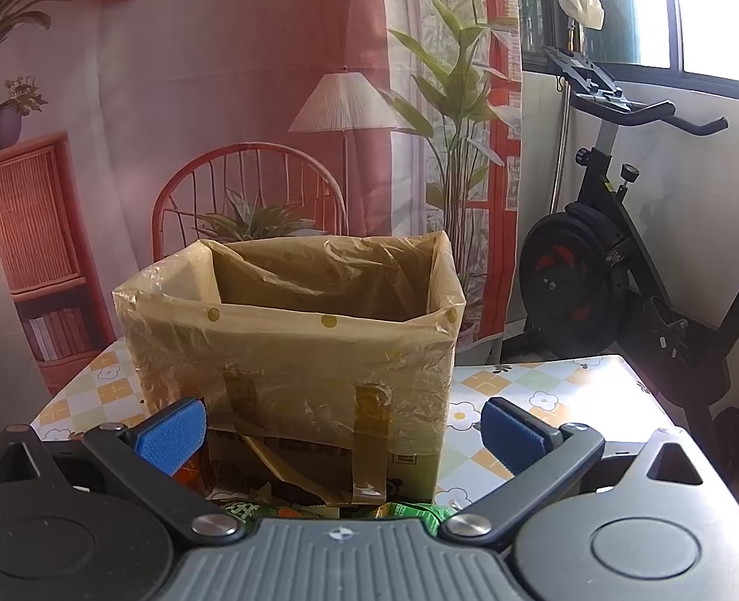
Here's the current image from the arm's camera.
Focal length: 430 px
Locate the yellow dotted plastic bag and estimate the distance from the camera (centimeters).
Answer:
column 293, row 342, 33cm
